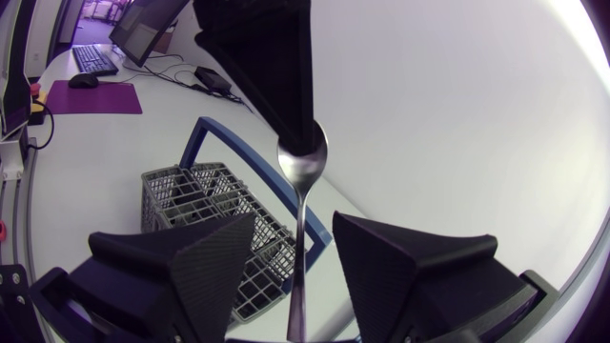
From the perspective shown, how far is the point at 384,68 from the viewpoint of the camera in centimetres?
67.2

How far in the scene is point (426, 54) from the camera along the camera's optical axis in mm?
580

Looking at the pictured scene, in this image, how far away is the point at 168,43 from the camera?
1.679 meters

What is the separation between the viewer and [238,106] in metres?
1.005

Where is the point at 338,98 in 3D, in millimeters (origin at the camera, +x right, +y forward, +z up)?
(160, 782, 233)

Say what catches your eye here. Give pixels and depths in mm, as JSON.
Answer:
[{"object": "silver spoon", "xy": [302, 167], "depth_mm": 125}]

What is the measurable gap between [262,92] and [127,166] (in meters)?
0.415

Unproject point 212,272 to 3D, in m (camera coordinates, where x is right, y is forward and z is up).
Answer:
(-0.032, 0.070, -0.042)

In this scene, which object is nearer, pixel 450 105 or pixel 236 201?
pixel 236 201

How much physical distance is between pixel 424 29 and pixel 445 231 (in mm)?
711

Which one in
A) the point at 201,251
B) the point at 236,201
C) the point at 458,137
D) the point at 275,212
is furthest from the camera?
the point at 458,137

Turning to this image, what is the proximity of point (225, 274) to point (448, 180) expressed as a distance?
72.4 centimetres

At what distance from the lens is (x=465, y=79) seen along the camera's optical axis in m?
0.513

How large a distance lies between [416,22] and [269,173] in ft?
2.569

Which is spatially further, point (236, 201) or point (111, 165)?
point (111, 165)

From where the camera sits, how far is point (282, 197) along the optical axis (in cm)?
19.6

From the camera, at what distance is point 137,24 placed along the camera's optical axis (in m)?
0.661

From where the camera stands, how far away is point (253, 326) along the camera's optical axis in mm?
248
